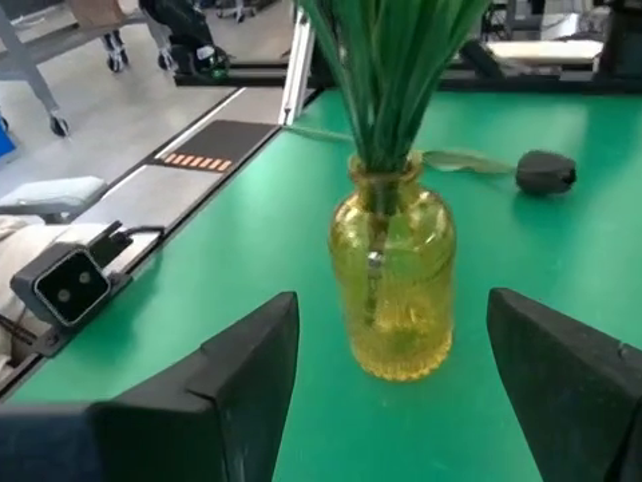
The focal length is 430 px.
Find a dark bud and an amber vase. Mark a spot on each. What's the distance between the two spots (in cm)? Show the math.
Dark bud: pixel (547, 168), depth ≈ 34.1 cm
Amber vase: pixel (392, 233), depth ≈ 18.2 cm
Difference across the image ≈ 15.0 cm
Depth difference = 34.1 - 18.2 = 15.9 cm
Distance = √(difference across the image² + depth difference²) = √(15.0² + 15.9²) = 21.9 cm
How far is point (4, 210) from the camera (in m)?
0.866
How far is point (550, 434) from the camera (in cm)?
7.8
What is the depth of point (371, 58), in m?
0.139
